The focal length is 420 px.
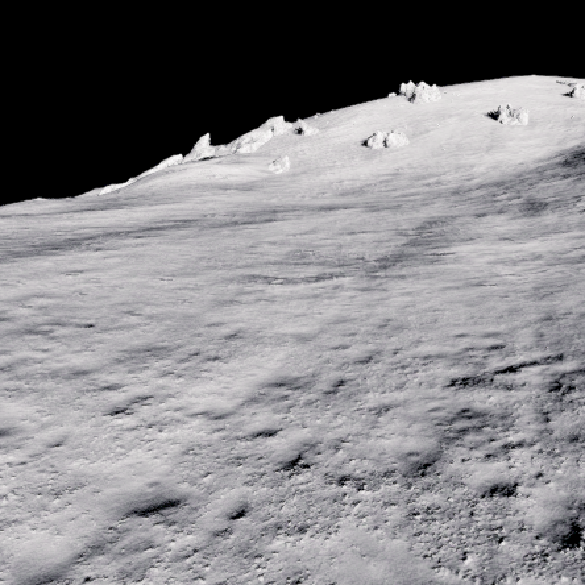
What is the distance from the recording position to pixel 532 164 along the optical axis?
59.6 metres

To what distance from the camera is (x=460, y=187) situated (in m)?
48.6

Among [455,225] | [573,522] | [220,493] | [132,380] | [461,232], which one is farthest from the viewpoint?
[455,225]

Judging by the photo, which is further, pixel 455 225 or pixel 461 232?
pixel 455 225

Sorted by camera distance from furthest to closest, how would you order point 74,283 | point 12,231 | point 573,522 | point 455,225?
point 12,231 → point 455,225 → point 74,283 → point 573,522

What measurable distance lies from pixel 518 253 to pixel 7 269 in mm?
23391

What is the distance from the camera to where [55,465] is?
23.9ft

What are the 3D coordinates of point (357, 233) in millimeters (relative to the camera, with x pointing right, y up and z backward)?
(4027, 3486, -26368)

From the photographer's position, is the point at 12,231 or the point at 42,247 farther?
the point at 12,231

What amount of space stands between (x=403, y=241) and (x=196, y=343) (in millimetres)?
15210

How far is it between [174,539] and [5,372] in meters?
7.48

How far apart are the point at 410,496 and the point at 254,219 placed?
28678mm

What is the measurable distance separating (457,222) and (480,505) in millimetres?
24770

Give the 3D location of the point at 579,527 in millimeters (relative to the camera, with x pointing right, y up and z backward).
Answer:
(3827, -3139, -5256)

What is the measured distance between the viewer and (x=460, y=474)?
6.41 meters

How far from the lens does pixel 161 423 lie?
8417 millimetres

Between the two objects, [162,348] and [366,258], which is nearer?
[162,348]

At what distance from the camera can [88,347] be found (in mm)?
11814

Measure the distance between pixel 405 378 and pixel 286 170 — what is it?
6490 cm

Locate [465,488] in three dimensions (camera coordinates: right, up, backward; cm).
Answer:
(266, -301, -613)

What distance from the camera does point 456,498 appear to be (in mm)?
5949

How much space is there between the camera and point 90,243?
25.5 meters

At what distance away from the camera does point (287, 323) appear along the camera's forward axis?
13.2 meters
